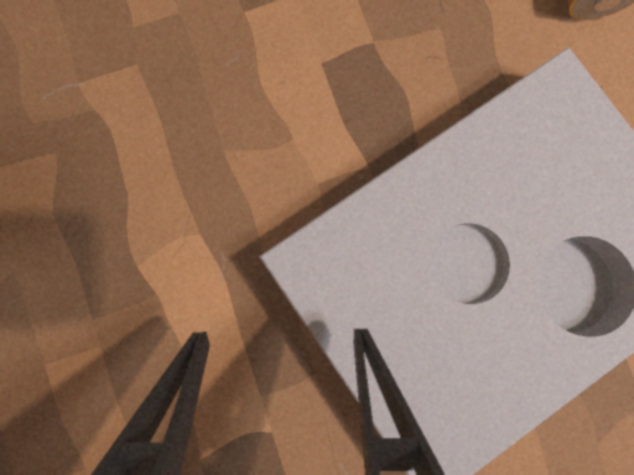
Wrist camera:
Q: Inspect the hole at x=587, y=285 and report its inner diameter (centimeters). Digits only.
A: 2.8
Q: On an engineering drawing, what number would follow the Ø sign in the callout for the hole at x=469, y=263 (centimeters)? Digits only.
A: 2.2
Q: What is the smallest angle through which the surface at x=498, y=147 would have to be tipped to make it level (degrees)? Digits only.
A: 0
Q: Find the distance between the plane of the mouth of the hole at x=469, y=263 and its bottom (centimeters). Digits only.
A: 0.4
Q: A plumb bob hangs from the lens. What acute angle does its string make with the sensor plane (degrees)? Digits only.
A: 84
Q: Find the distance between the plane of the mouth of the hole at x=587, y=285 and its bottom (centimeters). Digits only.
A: 0.9
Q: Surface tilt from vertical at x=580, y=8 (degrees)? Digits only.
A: 1
